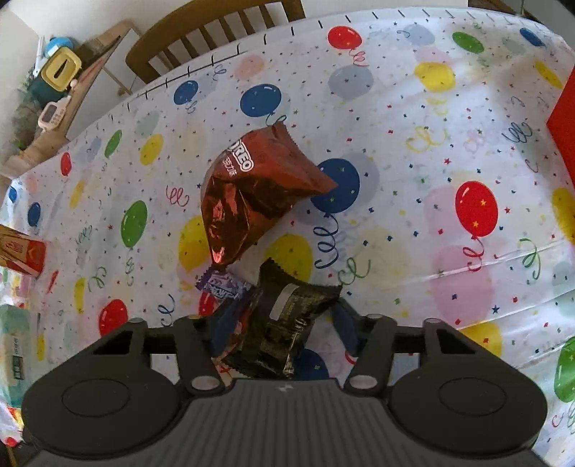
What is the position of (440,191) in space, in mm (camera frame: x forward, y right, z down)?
(164, 109, -34)

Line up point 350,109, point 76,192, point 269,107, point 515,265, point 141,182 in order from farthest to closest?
point 76,192 > point 141,182 > point 269,107 > point 350,109 > point 515,265

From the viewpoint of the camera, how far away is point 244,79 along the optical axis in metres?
0.27

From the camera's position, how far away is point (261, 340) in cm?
14.7

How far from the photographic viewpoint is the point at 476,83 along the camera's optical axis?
0.18m

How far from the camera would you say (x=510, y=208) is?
0.14 metres

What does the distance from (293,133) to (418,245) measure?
13.6cm

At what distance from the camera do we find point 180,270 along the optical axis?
21.1 centimetres

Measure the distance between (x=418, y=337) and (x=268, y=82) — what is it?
27.2 cm

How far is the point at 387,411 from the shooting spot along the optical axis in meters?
0.04

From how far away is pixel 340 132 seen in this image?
0.671ft

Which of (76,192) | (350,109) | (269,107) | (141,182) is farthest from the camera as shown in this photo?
(76,192)

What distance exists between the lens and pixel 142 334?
7.5cm

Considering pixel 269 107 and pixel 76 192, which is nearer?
pixel 269 107

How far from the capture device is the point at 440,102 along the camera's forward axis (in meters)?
0.18

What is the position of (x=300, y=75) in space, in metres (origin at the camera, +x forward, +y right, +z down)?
(0.241, 0.017, -0.169)

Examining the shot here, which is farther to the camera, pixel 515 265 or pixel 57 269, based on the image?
pixel 57 269

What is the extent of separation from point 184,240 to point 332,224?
0.409ft

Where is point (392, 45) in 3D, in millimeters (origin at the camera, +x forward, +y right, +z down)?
(219, 118, -211)

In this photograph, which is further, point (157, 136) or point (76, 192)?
point (76, 192)

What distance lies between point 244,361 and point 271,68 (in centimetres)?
28.8

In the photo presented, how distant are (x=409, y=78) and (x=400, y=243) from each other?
0.541 feet

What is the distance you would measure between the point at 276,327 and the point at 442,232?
0.398 feet
